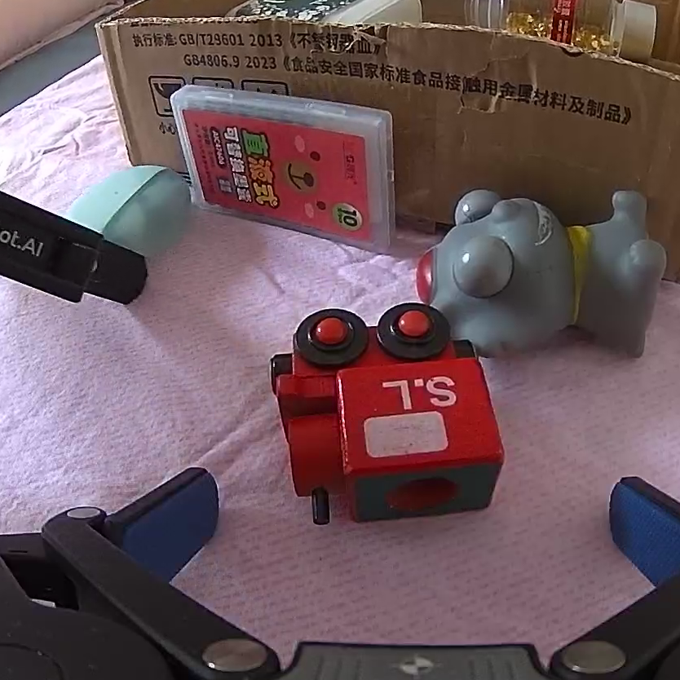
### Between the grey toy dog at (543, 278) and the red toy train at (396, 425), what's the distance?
About 6.1 cm.

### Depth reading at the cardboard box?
About 17.9 cm.

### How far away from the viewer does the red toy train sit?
About 13.7 cm.

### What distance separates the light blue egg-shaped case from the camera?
About 21.0 cm.

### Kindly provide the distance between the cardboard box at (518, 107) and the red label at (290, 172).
About 8.4 cm.

